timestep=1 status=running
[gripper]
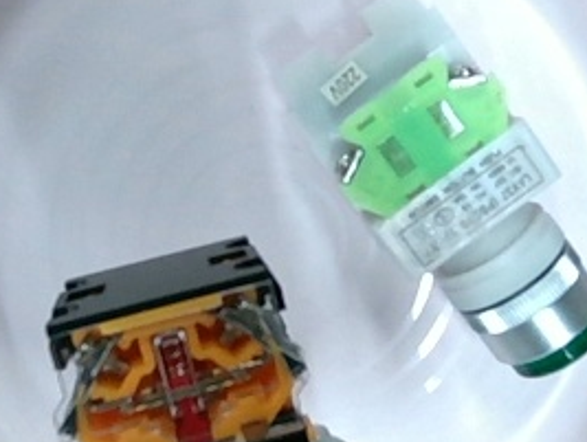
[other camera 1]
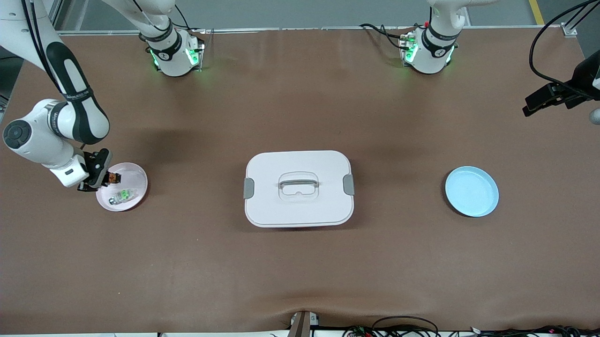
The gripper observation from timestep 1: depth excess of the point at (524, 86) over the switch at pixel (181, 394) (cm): 6
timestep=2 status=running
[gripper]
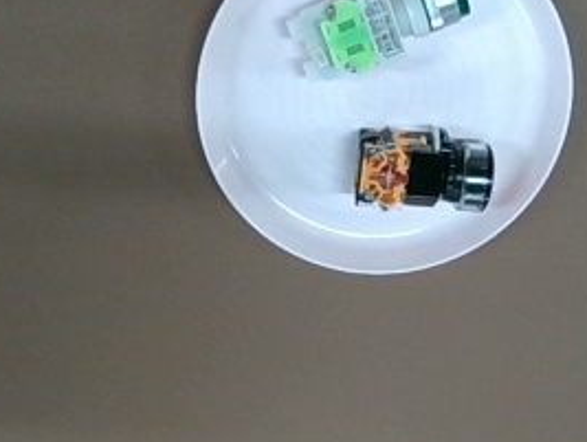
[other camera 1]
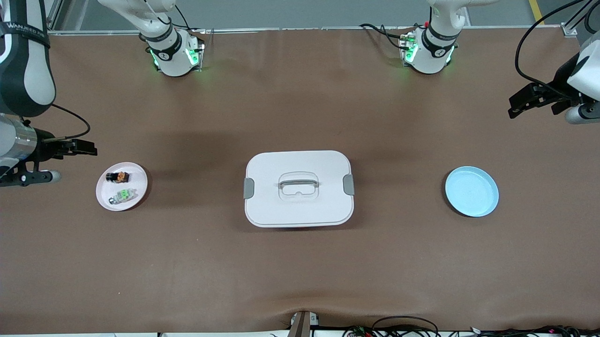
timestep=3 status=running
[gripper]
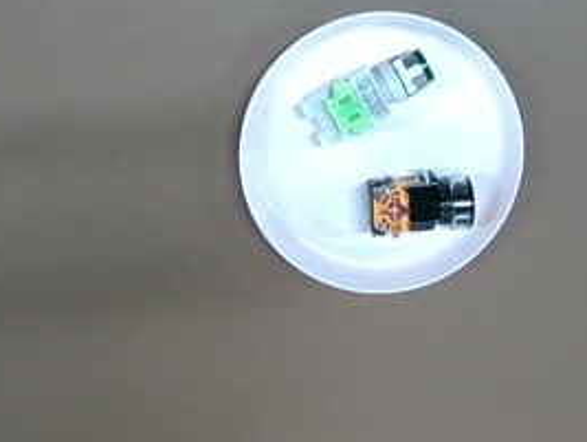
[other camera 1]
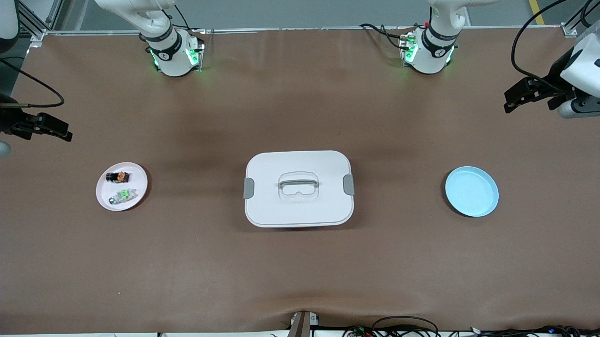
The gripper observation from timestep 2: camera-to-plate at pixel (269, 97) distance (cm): 43
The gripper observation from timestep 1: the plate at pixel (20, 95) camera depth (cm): 19
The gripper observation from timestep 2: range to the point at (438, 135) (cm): 42
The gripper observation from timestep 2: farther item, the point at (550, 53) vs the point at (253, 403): point at (253, 403)
